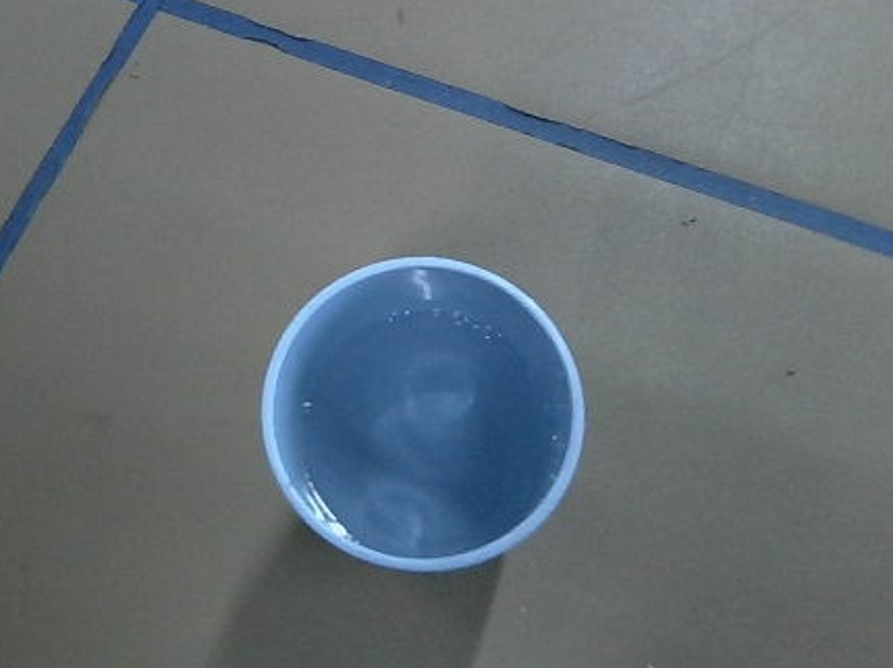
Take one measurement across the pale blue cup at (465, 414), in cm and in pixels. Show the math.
Real size ≈ 7.8 cm
Edge pixels: (260, 414), (584, 414)
Size in the image = 584 - 260 = 324 px
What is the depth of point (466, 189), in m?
0.36
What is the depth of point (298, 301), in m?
0.36
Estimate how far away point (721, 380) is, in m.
0.33
